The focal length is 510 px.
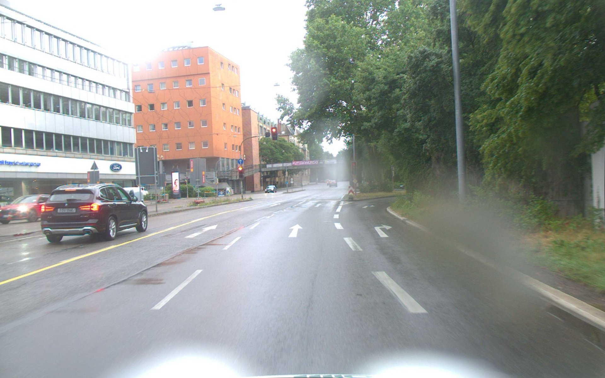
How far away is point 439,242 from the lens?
13282 mm

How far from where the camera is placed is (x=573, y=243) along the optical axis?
9921mm

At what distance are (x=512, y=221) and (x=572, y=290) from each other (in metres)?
6.91

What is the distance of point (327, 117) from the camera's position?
56.8m

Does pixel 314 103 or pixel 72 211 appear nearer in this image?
pixel 72 211

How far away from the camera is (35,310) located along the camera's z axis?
21.0 ft

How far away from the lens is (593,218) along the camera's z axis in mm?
11638

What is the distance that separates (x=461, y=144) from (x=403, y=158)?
10.7 metres

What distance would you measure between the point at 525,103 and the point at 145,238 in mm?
11347

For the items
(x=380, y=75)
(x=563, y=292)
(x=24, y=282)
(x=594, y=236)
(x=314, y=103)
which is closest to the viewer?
(x=563, y=292)

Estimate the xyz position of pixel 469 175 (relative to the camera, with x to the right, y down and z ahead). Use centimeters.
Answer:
(843, -53, 2640)

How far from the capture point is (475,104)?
21.4 meters

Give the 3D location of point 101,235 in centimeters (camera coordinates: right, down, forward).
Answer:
(-582, 133, 1437)

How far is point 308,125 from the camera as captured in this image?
195ft

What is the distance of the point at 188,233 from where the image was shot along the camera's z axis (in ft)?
55.6

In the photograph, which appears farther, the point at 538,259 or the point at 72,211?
the point at 72,211

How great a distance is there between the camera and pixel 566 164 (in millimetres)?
17173

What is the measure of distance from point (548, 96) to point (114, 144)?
53.5m

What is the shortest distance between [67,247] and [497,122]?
580 inches

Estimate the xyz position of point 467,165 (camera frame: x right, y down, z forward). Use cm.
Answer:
(832, -100, 2651)

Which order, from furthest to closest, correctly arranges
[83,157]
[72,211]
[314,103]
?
[314,103]
[83,157]
[72,211]

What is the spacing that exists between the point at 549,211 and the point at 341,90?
40.9 m
